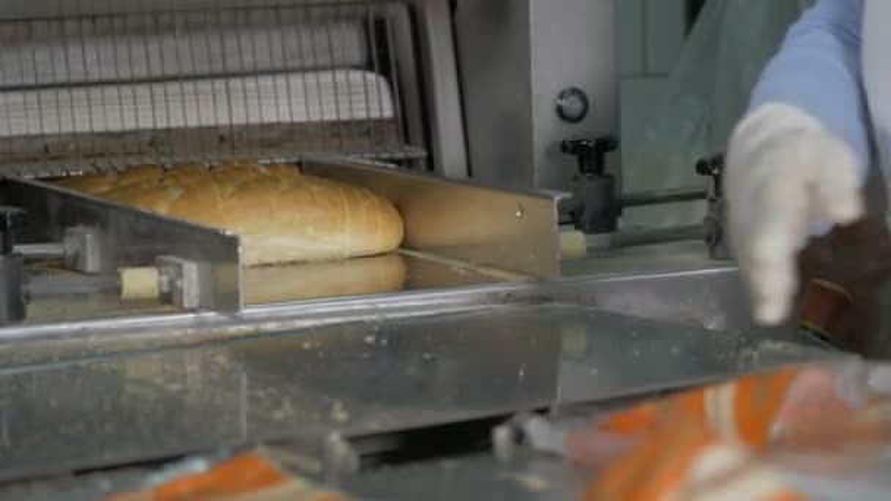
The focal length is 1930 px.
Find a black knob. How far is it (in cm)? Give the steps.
Location: (591, 153)
Opposite edges: (560, 150), (614, 150)
Size in pixels = 614 - 560 = 54 px
Physical size ≈ 4.7 cm
Depth = focal length × physical size / size in pixels = 1930 × 4.7 / 54 = 168.0 cm
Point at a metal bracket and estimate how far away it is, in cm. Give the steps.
Location: (185, 283)
Opposite edges: (157, 262), (213, 302)
Size in pixels = √((213 - 157)² + (302 - 262)²) = 69 px
Physical size ≈ 5.1 cm
Depth = focal length × physical size / size in pixels = 1930 × 5.1 / 69 = 142.7 cm
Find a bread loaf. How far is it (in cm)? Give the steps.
Location: (261, 210)
Opposite edges: (62, 180), (402, 233)
Size in pixels = √((402 - 62)² + (233 - 180)²) = 344 px
Physical size ≈ 30.2 cm
Depth = focal length × physical size / size in pixels = 1930 × 30.2 / 344 = 169.4 cm
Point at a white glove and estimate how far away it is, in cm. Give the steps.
Location: (784, 198)
Opposite edges: (761, 321), (799, 110)
Size in pixels = √((799 - 761)² + (321 - 110)²) = 214 px
Physical size ≈ 13.4 cm
Depth = focal length × physical size / size in pixels = 1930 × 13.4 / 214 = 120.9 cm
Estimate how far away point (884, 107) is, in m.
1.394
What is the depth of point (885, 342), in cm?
148.2
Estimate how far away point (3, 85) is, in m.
1.779
